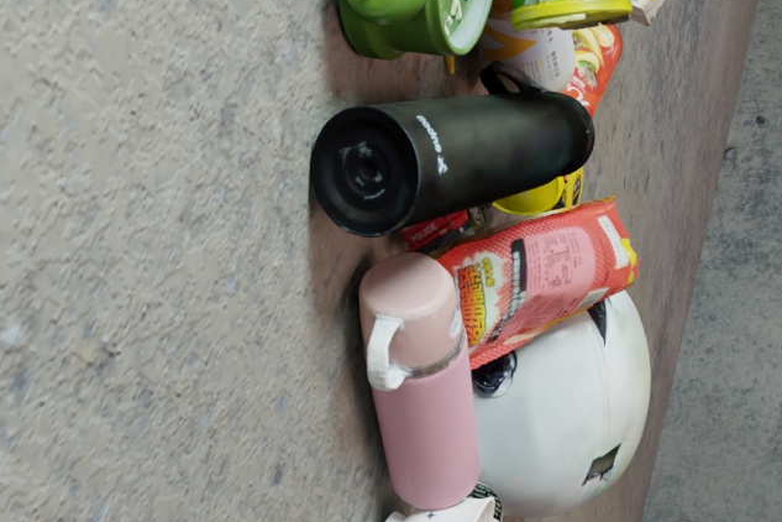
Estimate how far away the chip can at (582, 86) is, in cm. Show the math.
Edge pixels: (615, 25), (530, 217)
True span parallel to the image plane ≈ 17.3 cm
Span in pixels = √((615 - 530)² + (217 - 25)²) = 210 px
Focal length ≈ 1130 px
Distance = focal length × true span / span in pixels = 1130 × 17.3 / 210 = 93.1 cm
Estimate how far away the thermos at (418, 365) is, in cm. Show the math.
Edge pixels: (403, 253), (437, 511)
True span parallel to the image plane ≈ 16.7 cm
Span in pixels = √((437 - 403)² + (511 - 253)²) = 260 px
Distance = focal length × true span / span in pixels = 1130 × 16.7 / 260 = 72.6 cm
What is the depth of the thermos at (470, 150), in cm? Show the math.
Edge pixels: (311, 193), (584, 107)
True span parallel to the image plane ≈ 17.3 cm
Span in pixels = √((584 - 311)² + (193 - 107)²) = 286 px
Distance = focal length × true span / span in pixels = 1130 × 17.3 / 286 = 68.4 cm
